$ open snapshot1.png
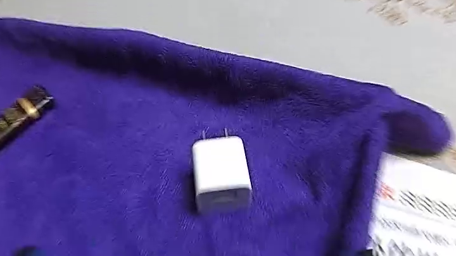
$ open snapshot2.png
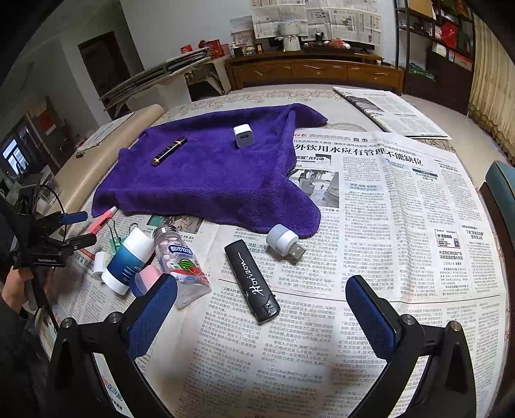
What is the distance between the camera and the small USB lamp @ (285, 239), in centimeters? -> 16.6 centimetres
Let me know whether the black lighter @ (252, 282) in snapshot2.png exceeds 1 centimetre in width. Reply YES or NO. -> YES
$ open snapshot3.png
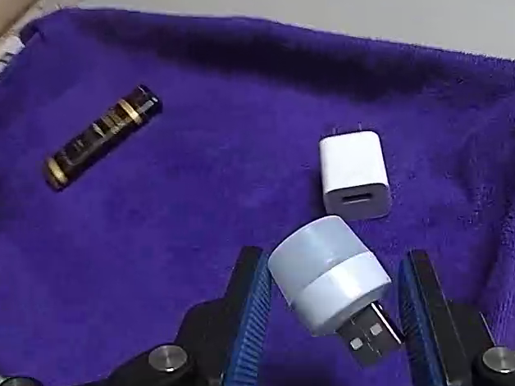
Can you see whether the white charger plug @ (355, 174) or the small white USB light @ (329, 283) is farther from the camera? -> the white charger plug
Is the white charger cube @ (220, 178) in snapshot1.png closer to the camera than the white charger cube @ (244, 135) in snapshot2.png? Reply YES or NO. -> YES
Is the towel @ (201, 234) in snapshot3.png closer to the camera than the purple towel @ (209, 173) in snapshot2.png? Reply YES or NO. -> YES
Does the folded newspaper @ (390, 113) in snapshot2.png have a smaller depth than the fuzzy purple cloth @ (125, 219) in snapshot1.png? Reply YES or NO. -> NO
